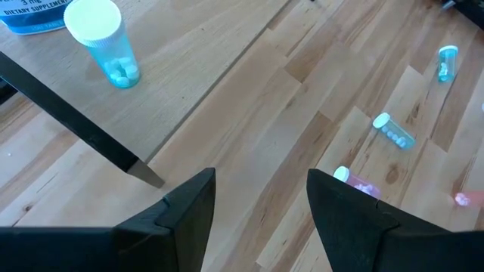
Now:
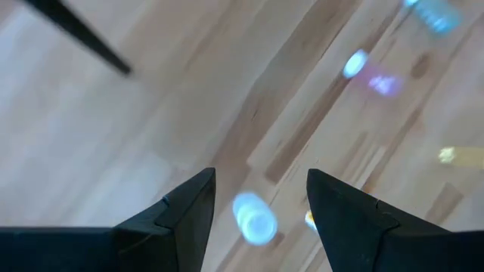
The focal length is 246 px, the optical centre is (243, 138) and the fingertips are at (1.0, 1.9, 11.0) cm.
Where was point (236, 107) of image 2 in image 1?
[248, 212]
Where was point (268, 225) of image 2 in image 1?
out of view
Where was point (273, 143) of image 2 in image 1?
[279, 243]
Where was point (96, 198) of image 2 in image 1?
out of view
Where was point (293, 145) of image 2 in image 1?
[295, 244]
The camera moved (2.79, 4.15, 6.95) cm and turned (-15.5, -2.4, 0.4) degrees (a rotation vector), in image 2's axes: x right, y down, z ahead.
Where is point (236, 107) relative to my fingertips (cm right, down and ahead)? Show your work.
In image 1: (248, 212)
Lens distortion: small
Corrected for the turn = (248, 212) rotated by (15.5, 2.4, -0.4) degrees = (258, 143)
Disparity in y = 143 - 107 = 36 px
Pixels from centre = 143 - 138 = 5 px
Depth = (focal length * move down - pixels from centre * move ahead) / disparity = (246 * 4.15 - 5 * 6.95) / 36 = (1020.9 - 34.75) / 36 = 986.15 / 36 = 27.4 cm
Right of the camera = (x - centre x) * depth / focal length = (236 - 243) * 27.4 / 246 = -0.8 cm
Down from the camera = (y - centre y) * depth / focal length = (107 - 138) * 27.4 / 246 = -3.5 cm
Offset = (right, down, depth) - fingertips = (-0.8, -3.5, 27.4) - (1.0, 1.9, 11.0) = (-1.8, -5.4, 16.4) cm
If I closed now, would that point be between the fingertips? no
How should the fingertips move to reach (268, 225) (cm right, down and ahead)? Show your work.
In image 1: out of view, so can't triangulate
Estimated depth ≈ 21.3 cm
Right of the camera = (x - centre x) * depth / focal length = (268 - 243) * 21.3 / 246 = 2.2 cm
Down from the camera = (y - centre y) * depth / focal length = (225 - 138) * 21.3 / 246 = 7.5 cm
Offset = (right, down, depth) - fingertips = (2.2, 7.5, 21.3) - (1.0, 1.9, 11.0) = (1.2, 5.6, 10.3) cm
If I closed now, would that point be between the fingertips? no
